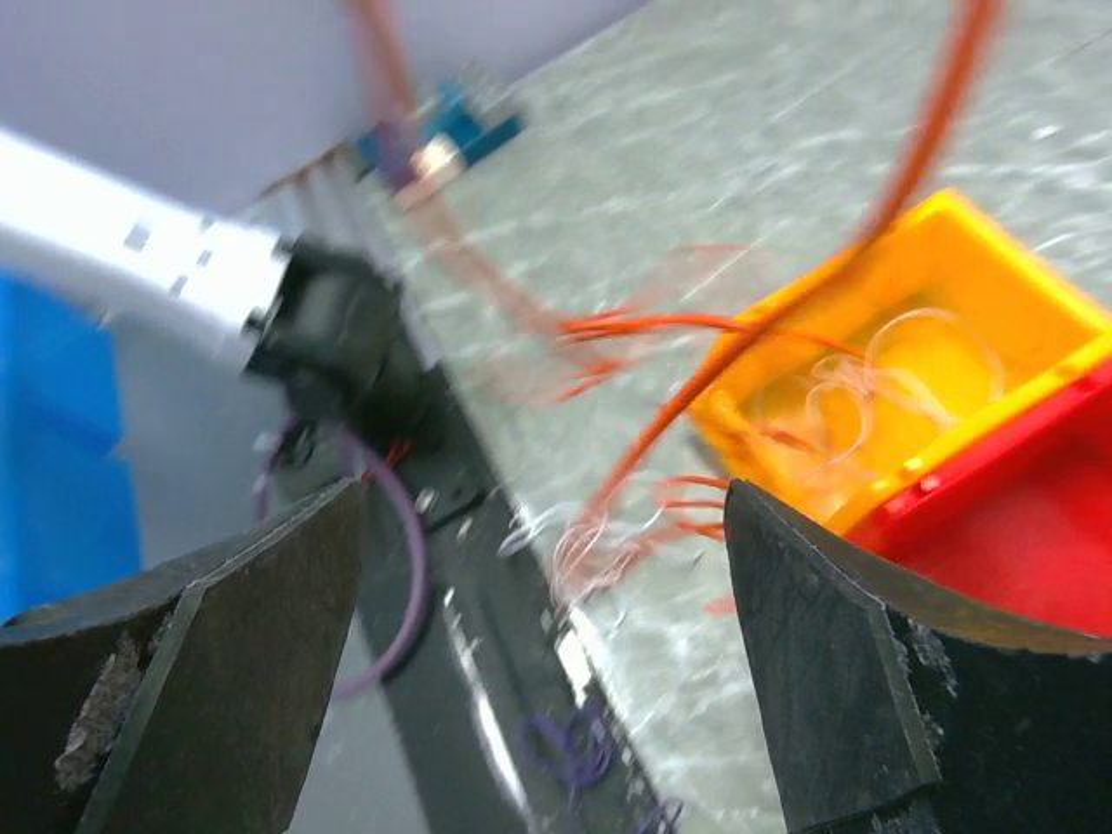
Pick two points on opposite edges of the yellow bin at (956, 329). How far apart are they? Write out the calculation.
Physical size ≈ 18.6 cm
Edges: (727, 466), (1040, 259)
Size in pixels = sqrt((1040 - 727)^2 + (466 - 259)^2) = 375 px
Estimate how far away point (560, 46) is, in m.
0.634
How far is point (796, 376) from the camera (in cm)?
42.5
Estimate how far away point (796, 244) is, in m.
0.469
